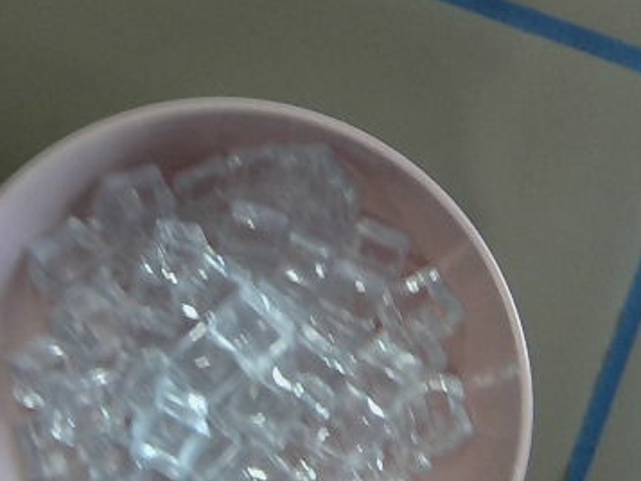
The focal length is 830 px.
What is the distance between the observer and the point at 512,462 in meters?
0.29

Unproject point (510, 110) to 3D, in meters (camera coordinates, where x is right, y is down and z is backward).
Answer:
(0.084, -0.058, -0.368)

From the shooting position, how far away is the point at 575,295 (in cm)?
38.0

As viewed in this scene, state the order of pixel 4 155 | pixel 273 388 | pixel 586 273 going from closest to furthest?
pixel 273 388, pixel 4 155, pixel 586 273

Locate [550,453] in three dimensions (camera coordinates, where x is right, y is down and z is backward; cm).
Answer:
(10.5, 9.7, -38.8)

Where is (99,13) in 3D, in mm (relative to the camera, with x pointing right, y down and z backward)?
(-95, -98, -351)

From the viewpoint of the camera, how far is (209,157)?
31.6 centimetres

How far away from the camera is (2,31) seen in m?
0.35

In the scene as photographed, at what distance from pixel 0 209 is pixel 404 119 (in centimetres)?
17.9

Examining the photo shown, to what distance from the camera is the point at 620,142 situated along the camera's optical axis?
0.37 metres

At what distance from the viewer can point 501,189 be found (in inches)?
14.64

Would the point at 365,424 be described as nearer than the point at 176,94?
Yes

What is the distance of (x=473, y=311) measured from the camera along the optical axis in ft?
1.00

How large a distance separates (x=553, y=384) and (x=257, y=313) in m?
0.15

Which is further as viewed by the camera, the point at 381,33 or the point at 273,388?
the point at 381,33

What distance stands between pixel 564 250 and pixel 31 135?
0.24 m

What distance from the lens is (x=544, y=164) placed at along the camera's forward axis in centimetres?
37.2

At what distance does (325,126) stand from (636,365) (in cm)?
20.9

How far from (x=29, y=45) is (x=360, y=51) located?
0.14 metres

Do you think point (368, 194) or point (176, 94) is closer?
point (368, 194)

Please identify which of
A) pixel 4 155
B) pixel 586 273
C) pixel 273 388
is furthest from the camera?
pixel 586 273

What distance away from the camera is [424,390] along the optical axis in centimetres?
32.0

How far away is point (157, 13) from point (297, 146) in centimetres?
10.5
